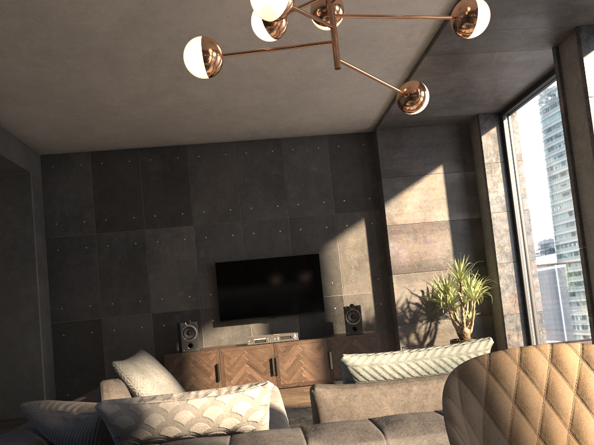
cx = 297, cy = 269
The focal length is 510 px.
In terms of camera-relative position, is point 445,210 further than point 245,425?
Yes

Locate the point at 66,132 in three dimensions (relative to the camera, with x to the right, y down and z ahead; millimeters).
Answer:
(-2508, -1486, 5572)

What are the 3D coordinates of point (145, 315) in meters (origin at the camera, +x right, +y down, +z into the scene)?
(-1.82, 0.55, 6.14)

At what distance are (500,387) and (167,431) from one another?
3.22 feet

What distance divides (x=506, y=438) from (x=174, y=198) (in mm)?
5808

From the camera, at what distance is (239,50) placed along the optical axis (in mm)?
4170

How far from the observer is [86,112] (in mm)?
5076

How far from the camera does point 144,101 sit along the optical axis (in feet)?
16.2

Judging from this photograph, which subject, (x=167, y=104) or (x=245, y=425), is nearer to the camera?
(x=245, y=425)

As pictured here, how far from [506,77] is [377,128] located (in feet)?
5.27

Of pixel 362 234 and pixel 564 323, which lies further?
pixel 362 234

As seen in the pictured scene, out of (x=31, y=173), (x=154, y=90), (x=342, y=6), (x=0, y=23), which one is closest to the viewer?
(x=342, y=6)

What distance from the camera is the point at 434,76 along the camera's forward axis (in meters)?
4.93

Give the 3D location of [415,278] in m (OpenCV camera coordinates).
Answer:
(1.44, 0.12, 6.23)

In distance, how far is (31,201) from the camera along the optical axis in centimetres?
585

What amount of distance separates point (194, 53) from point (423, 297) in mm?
4536

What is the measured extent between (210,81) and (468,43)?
2273mm

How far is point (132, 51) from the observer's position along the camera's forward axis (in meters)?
4.02

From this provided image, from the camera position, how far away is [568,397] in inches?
36.8

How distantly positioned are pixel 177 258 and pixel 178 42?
9.32 ft

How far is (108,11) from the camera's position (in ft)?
11.4

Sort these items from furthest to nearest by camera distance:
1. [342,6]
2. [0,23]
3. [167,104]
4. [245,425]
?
[167,104] > [0,23] > [342,6] > [245,425]

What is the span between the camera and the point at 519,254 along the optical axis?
19.5ft
